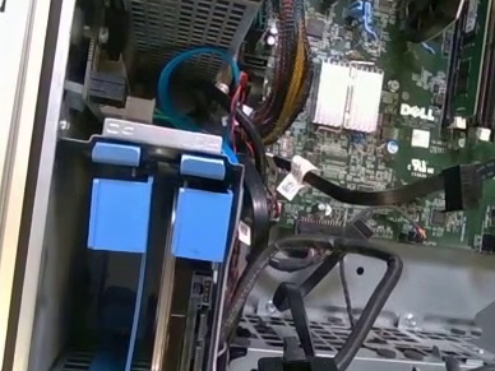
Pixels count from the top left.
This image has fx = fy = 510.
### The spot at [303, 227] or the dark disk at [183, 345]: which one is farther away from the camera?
the spot at [303, 227]

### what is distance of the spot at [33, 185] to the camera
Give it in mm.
approximately 169 mm

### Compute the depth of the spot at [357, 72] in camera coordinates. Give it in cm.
approximately 34.0 cm

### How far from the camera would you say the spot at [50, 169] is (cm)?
approximately 17.0 cm

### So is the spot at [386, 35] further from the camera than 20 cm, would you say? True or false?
true

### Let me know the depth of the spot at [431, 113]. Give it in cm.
approximately 35.5 cm

